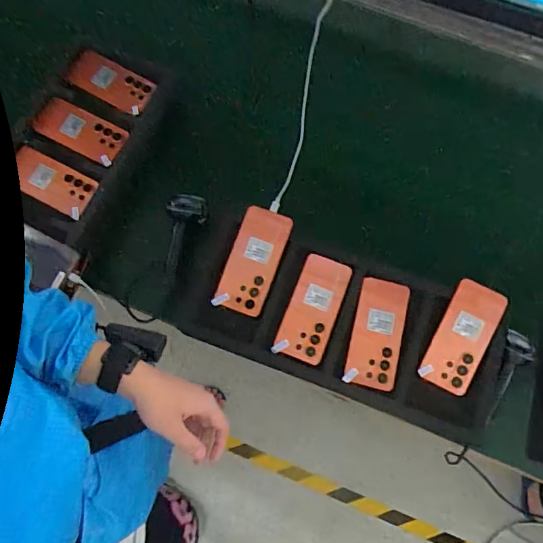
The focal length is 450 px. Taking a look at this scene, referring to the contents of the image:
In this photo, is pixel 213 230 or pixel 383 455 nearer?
pixel 213 230

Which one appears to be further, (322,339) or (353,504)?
(353,504)

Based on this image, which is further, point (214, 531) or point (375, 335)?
point (214, 531)

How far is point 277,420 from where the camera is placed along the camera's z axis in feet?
4.751

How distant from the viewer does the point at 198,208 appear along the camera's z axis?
30.91 inches

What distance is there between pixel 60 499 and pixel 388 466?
46.66 inches

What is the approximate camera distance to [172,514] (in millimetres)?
786

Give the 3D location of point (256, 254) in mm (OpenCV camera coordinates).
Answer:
(-24, -29, 747)

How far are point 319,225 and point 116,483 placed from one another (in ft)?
1.579

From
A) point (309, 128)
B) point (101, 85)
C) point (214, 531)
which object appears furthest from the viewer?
point (214, 531)

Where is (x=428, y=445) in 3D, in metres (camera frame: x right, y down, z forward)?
(0.491, 0.542, 1.409)

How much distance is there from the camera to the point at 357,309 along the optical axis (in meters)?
0.738

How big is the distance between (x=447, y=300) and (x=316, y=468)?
927mm

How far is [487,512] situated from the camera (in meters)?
1.379

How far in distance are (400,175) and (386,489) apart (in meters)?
1.107

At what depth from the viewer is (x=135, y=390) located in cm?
49.0

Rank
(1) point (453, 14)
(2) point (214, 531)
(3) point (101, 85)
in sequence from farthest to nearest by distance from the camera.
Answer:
(2) point (214, 531) → (3) point (101, 85) → (1) point (453, 14)

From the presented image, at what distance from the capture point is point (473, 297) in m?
0.716

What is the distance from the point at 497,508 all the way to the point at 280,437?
68.7 centimetres

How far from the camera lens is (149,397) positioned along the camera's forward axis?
497 mm

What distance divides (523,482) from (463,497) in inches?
7.34

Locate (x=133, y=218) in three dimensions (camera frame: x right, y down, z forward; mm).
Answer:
(-240, -93, 787)

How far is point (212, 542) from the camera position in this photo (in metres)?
1.344
